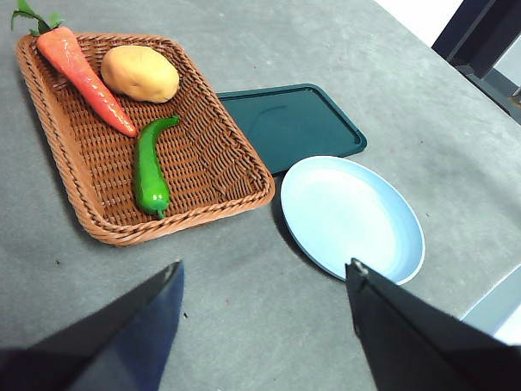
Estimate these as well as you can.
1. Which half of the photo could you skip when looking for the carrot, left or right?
right
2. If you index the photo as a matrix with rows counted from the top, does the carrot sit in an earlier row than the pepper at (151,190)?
yes
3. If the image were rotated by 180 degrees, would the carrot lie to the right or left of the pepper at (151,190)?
right
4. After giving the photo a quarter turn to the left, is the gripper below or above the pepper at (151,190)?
above
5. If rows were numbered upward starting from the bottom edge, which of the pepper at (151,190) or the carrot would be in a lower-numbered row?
the pepper
